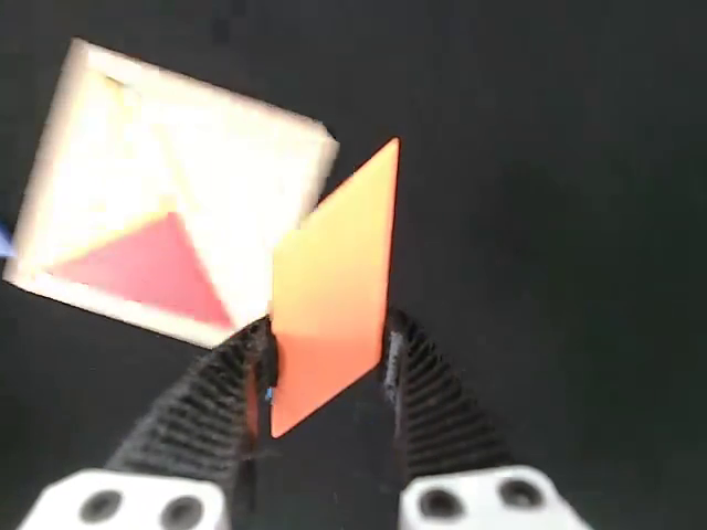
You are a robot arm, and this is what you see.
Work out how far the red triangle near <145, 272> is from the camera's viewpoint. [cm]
Roughly 25.2 centimeters.

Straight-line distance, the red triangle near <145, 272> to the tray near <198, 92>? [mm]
Close to 92 millimeters.

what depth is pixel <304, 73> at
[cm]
I'd say 24.8 centimeters.

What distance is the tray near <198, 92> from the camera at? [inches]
Maybe 9.6 inches.

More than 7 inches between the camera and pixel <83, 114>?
Yes

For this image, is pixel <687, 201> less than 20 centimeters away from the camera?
No

